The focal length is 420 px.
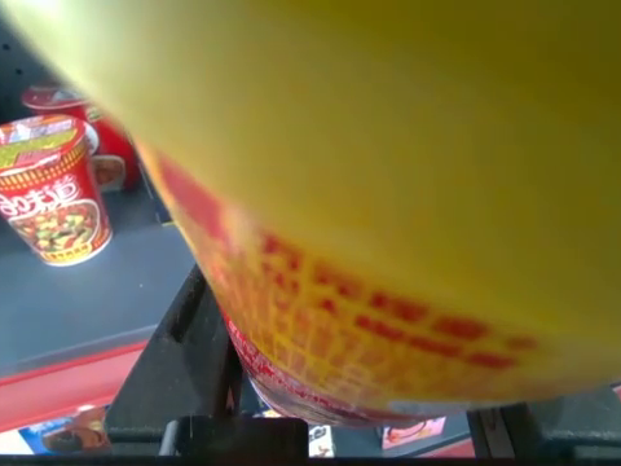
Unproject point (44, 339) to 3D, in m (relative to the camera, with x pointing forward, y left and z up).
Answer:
(0.311, 0.196, -0.079)

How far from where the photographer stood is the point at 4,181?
0.296 m

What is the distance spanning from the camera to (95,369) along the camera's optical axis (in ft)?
0.965

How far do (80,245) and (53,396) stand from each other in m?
0.124

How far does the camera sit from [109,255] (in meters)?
0.375

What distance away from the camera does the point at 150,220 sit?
0.408 metres

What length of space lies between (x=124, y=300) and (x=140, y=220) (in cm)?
10.0

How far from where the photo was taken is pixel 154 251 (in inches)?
14.85

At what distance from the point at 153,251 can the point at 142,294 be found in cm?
5.0

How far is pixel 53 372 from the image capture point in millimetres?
289

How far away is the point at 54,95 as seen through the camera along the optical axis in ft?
1.296

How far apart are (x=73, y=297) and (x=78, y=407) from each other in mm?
87

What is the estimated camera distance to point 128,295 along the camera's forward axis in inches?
13.33

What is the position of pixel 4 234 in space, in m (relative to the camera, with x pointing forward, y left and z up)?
(0.398, 0.289, -0.002)

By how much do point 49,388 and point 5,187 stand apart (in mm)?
145

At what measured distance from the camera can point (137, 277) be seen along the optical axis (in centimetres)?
35.3

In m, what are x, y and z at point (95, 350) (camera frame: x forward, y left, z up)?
(0.301, 0.154, -0.084)

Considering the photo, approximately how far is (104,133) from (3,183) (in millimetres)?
127
